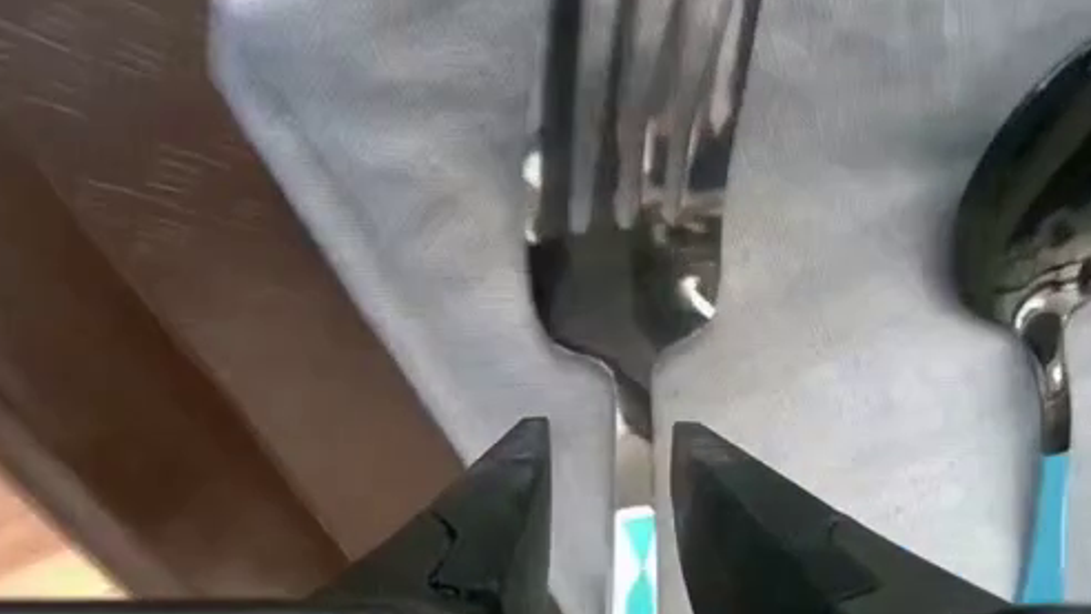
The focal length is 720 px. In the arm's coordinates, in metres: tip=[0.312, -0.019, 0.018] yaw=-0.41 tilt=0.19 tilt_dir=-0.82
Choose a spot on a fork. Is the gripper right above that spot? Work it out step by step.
Fork: pixel (630, 262)
Going straight down, the gripper lands at: (607, 429)
Gap right in the picture ~ 0.002 m
Gap up in the picture ~ 0.029 m
Picture right, in the arm's axes = (cos(yaw), sin(yaw)) = (cos(-0.41), sin(-0.41)) = (0.917, -0.399)
Picture up, in the arm's axes = (-sin(yaw), cos(yaw)) = (0.399, 0.917)
Move = gap right * picture right + gap up * picture up = 0.002 * (0.917, -0.399) + 0.029 * (0.399, 0.917) = (0.013, 0.026) m
Goal = tip + move = (0.312, -0.019) + (0.013, 0.026) = (0.325, 0.007) m
Length of the move = sqrt(0.013**2 + 0.026**2) = 0.029 m
Lined up (within 0.02 m)? 0.029 >= 0.02, so no
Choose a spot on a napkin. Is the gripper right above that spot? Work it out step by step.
Napkin: pixel (841, 373)
Going straight down, the gripper lands at: (607, 429)
Gap right in the picture ~ 0.038 m
Gap up in the picture ~ 0.007 m
Picture right, in the arm's axes = (cos(yaw), sin(yaw)) = (cos(-0.41), sin(-0.41)) = (0.917, -0.399)
Picture up, in the arm's axes = (-sin(yaw), cos(yaw)) = (0.399, 0.917)
Move = gap right * picture right + gap up * picture up = 0.038 * (0.917, -0.399) + 0.007 * (0.399, 0.917) = (0.038, -0.009) m
Goal = tip + move = (0.312, -0.019) + (0.038, -0.009) = (0.350, -0.028) m
Length of the move = sqrt(0.038**2 + (-0.009)**2) = 0.039 m
Lined up (within 0.02 m)? 0.039 >= 0.02, so no
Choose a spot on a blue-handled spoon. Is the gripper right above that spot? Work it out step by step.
Blue-handled spoon: pixel (1072, 174)
Going straight down, the gripper lands at: (607, 429)
Gap right in the picture ~ 0.061 m
Gap up in the picture ~ 0.042 m
Picture right, in the arm's axes = (cos(yaw), sin(yaw)) = (cos(-0.41), sin(-0.41)) = (0.917, -0.399)
Picture up, in the arm's axes = (-sin(yaw), cos(yaw)) = (0.399, 0.917)
Move = gap right * picture right + gap up * picture up = 0.061 * (0.917, -0.399) + 0.042 * (0.399, 0.917) = (0.073, 0.014) m
Goal = tip + move = (0.312, -0.019) + (0.073, 0.014) = (0.385, -0.005) m
Length of the move = sqrt(0.073**2 + 0.014**2) = 0.074 m
Lined up (within 0.02 m)? 0.074 >= 0.02, so no
